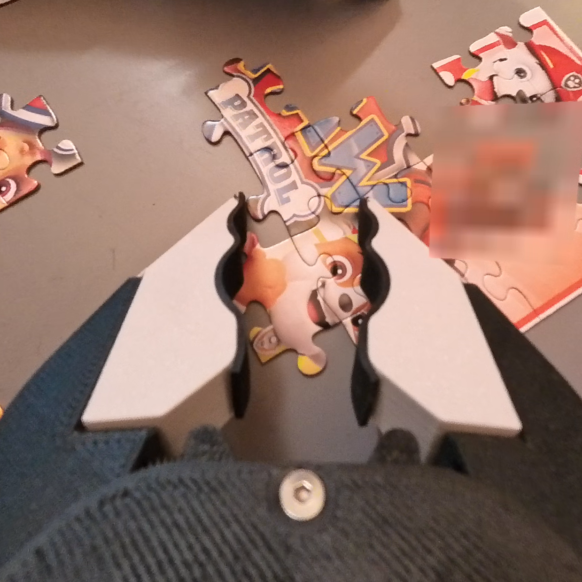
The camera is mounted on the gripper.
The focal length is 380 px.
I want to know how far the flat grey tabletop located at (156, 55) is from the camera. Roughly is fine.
6 in

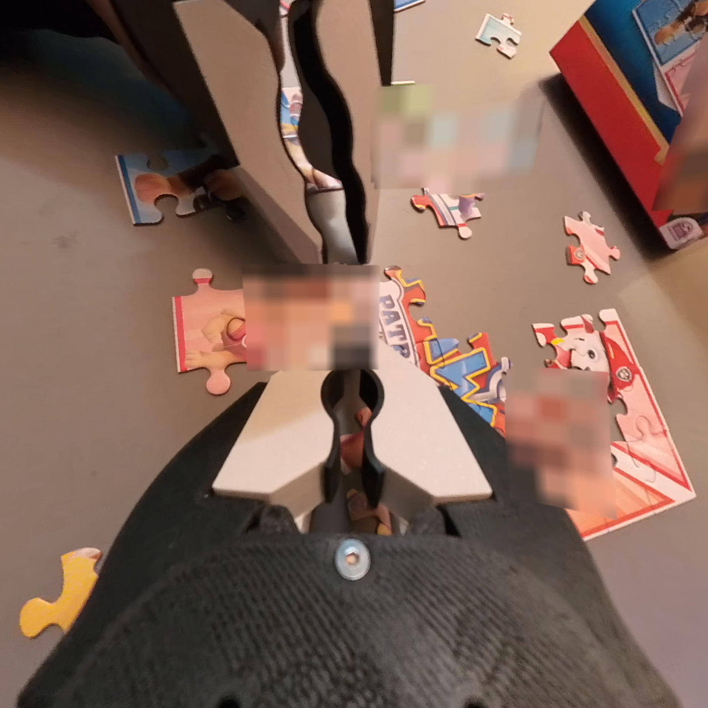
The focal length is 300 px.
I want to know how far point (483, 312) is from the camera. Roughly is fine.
7 in

